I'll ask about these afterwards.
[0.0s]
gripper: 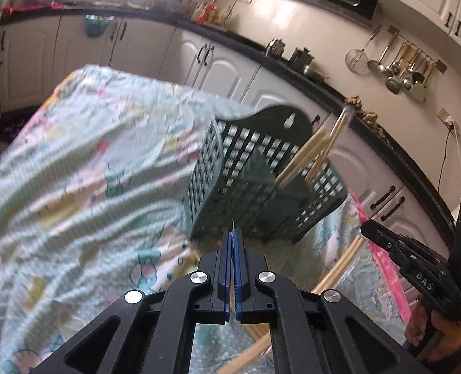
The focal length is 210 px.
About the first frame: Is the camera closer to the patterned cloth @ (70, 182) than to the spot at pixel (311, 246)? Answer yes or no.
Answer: yes
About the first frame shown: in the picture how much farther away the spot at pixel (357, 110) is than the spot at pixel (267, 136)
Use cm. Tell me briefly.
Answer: by 66.9cm
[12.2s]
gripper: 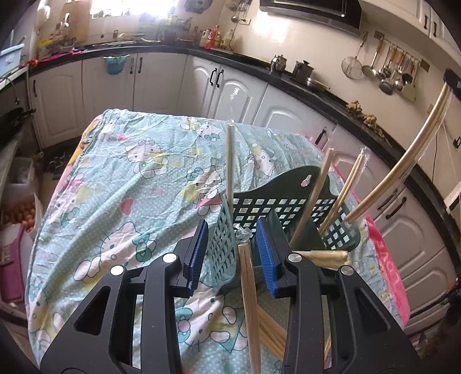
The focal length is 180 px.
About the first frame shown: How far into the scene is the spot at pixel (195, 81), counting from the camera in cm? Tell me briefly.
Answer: Depth: 113.6cm.
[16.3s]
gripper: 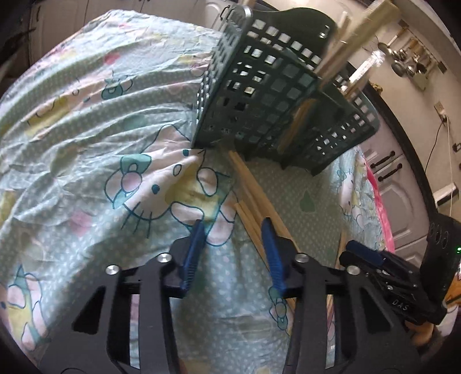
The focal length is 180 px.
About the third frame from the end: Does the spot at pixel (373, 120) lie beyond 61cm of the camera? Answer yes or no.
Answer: yes
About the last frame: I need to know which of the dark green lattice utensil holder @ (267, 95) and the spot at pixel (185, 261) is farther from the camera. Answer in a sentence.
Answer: The dark green lattice utensil holder @ (267, 95) is the farther one.
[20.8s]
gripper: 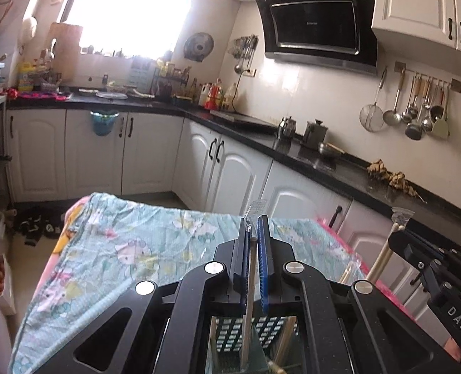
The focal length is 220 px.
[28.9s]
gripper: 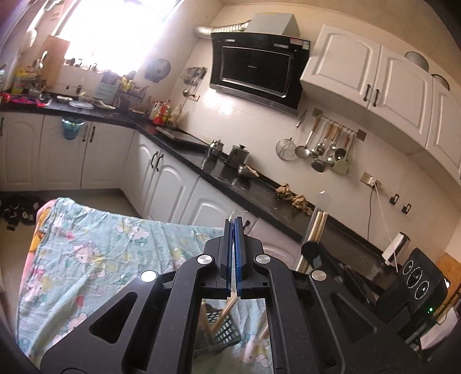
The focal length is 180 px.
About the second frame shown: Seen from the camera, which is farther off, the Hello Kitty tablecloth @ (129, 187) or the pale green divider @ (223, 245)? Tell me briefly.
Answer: The Hello Kitty tablecloth.
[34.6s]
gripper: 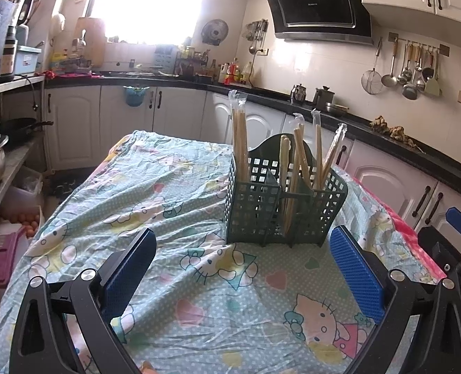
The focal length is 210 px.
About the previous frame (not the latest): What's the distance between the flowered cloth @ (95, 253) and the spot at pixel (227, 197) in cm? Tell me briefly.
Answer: About 63.9cm apart.
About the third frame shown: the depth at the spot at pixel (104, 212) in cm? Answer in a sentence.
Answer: Its depth is about 9.4cm.
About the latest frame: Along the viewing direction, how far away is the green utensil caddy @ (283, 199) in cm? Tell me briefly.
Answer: Depth: 29.3cm.
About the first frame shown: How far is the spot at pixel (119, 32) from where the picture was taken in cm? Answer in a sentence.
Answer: It's roughly 88.5cm from the lens.
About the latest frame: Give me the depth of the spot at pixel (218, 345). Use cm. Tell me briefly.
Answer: Estimated at 17.2cm.
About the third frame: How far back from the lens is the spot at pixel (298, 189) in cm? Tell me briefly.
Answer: Roughly 19.2cm from the viewpoint.
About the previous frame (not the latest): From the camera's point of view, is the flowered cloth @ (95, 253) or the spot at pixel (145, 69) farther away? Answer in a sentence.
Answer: The spot at pixel (145, 69), it's more distant.
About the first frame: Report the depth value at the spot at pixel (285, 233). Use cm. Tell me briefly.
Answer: Close to 28.0cm.
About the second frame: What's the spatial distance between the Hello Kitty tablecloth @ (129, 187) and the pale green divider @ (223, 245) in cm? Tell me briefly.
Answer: About 20.2cm.
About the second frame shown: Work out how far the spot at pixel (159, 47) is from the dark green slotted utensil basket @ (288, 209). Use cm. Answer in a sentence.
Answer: My estimate is 138.0cm.
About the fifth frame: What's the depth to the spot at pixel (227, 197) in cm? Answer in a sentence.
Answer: I'd estimate 86.9cm.
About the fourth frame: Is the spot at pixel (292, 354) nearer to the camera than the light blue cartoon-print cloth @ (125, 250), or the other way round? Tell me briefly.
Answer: The spot at pixel (292, 354), by the look of it.
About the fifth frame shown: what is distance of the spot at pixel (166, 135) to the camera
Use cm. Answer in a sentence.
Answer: I'd estimate 118.0cm.
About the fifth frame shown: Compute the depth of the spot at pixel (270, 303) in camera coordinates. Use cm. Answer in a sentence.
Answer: I'd estimate 6.2cm.
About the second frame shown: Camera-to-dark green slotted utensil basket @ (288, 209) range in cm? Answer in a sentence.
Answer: It's about 21.0cm away.
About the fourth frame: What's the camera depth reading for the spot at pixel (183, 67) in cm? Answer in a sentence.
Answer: The depth is 176.5cm.
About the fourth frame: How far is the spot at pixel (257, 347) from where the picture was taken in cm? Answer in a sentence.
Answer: I'd say 21.0cm.
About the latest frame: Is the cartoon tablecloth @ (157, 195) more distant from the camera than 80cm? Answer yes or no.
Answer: no
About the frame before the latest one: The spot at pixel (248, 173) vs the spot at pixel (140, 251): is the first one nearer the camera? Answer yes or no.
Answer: no
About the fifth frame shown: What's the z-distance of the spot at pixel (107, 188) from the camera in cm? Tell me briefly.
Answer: About 134.2cm.
